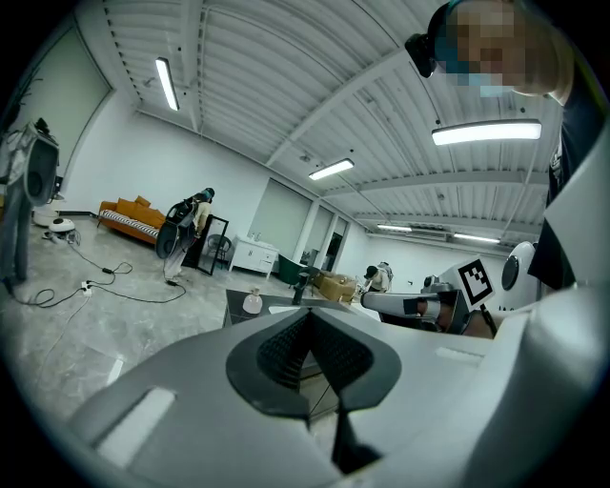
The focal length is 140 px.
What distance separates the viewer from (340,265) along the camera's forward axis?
4.75 meters

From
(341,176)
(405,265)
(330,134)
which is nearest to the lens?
(330,134)

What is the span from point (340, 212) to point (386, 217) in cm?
149.8

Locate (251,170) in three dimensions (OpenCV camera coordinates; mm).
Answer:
(-1392, -1745, 3229)

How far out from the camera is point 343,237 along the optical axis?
15.963 feet

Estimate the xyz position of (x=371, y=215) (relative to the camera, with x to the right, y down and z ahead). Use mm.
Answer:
(2071, -799, 4415)

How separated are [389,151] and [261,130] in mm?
2260

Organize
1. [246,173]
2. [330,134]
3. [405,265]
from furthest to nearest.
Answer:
[405,265], [246,173], [330,134]

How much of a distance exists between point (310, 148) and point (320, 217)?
7.934 ft

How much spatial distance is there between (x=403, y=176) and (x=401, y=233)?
275.2cm

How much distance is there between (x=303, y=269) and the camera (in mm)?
3338

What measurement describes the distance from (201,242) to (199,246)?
0.09 metres

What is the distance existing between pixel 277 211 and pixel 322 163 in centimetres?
176.8

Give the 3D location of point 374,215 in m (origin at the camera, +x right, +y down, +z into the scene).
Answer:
(2.143, -0.791, 4.352)

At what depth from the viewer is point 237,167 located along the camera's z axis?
305.3cm

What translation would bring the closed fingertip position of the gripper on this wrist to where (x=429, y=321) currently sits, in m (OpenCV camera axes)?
(0.160, 0.059, 0.037)

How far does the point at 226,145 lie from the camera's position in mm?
2652

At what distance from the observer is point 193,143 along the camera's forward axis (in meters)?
2.39

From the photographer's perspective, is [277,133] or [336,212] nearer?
[277,133]

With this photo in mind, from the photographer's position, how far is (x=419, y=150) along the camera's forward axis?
1.53 meters

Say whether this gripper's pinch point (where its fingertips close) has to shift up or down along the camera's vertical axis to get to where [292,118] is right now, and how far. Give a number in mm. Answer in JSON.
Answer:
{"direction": "up", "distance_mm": 1917}

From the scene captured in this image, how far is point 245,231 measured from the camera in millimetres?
3358

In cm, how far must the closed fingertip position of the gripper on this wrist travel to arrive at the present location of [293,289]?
340.4

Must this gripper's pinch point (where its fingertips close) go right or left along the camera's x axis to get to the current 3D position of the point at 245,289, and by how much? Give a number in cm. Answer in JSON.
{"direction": "left", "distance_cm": 109.5}

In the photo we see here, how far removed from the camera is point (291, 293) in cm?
302.2
